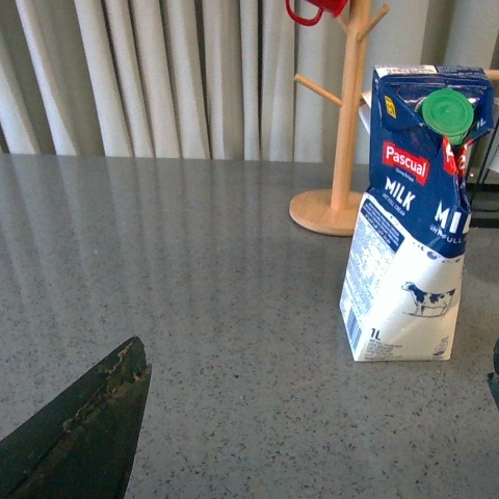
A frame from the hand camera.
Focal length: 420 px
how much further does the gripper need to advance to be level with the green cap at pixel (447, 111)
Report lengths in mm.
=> That'd be 169 mm.
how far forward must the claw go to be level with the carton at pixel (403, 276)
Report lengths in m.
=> 0.146 m from the fingertips.
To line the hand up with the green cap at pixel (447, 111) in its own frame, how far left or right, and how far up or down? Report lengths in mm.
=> You'd move 90 mm right and 22 mm up.
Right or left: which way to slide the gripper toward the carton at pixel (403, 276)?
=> The carton at pixel (403, 276)? right.
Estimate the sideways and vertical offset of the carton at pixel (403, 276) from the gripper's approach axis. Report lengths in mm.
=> It's 74 mm right and 75 mm down in the gripper's frame.
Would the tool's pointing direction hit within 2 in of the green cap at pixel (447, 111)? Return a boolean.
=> false
